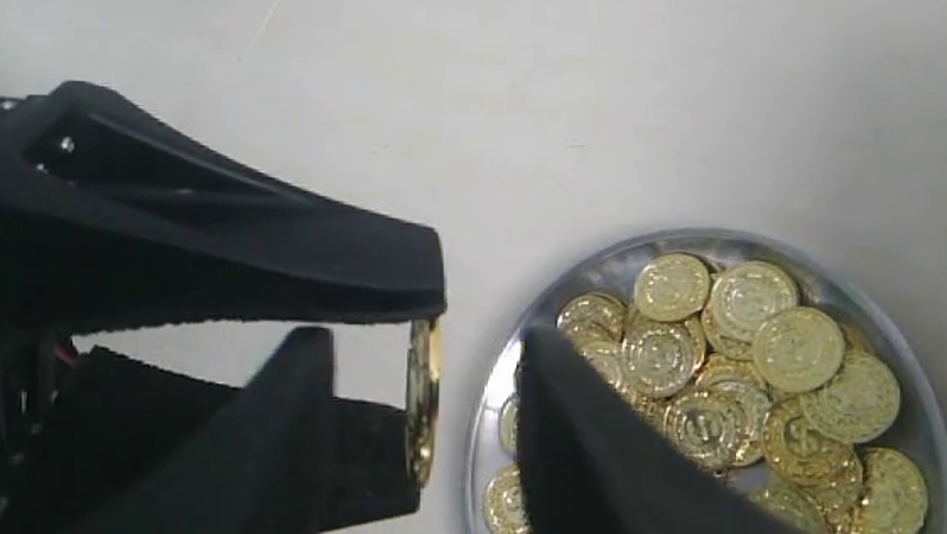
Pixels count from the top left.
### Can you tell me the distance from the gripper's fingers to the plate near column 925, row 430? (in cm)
24.8

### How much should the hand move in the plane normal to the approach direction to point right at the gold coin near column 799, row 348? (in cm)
14.7 to the right, 10.9 down

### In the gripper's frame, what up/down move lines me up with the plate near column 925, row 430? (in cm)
11.6 down

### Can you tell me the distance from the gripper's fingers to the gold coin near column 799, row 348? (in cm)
25.2

